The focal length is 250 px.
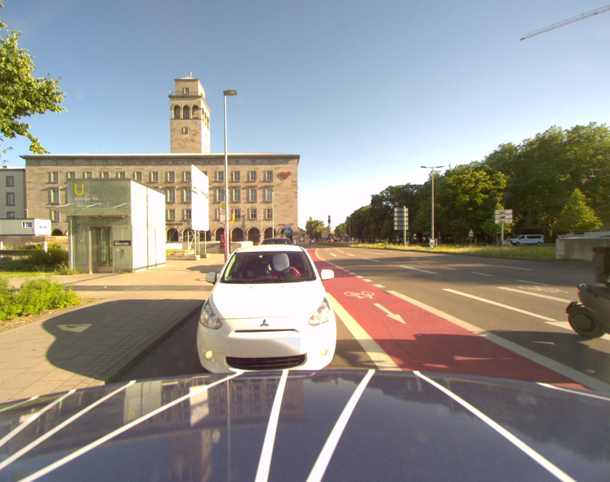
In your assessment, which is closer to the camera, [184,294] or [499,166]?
[184,294]

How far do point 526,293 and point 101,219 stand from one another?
15570 mm

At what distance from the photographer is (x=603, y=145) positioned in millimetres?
56513

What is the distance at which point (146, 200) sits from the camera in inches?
475

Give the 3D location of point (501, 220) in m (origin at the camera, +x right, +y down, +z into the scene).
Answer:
(23.74, -2.54, 33.17)

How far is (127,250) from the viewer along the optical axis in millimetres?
10718

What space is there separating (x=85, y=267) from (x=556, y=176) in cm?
7420

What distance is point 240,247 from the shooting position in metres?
27.6

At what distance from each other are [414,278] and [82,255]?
46.5 ft

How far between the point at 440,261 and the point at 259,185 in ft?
147

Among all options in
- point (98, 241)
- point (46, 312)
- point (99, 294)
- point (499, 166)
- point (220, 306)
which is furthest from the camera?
point (499, 166)

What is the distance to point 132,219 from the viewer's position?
10898mm

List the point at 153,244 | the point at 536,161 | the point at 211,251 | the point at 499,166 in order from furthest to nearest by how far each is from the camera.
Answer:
the point at 499,166 → the point at 536,161 → the point at 211,251 → the point at 153,244

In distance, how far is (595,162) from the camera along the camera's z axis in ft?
184

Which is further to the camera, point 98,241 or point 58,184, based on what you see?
point 58,184

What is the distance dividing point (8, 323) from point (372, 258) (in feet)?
61.9

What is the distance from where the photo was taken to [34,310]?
460 centimetres

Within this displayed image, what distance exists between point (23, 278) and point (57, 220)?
59457mm

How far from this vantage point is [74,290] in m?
7.53

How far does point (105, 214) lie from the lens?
10521mm

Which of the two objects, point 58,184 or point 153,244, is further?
point 58,184

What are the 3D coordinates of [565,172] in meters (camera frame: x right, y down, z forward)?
(59.76, -15.73, 63.86)

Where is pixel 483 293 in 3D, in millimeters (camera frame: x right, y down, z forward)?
(4993, 1483, 7613)
